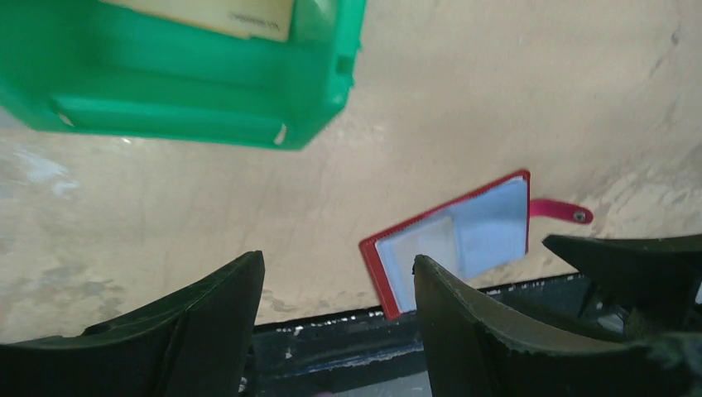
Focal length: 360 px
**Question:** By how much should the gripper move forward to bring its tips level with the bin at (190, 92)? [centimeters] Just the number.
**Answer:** 7.4

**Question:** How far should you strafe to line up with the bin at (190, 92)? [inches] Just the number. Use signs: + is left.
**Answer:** 2.9

